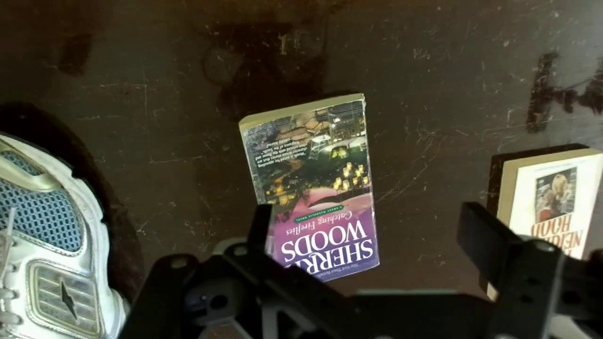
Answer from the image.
The picture puts the dark book near (315, 183) at a depth of 29.5 cm.
The true width of the dark book near (315, 183) is 10.0 cm.
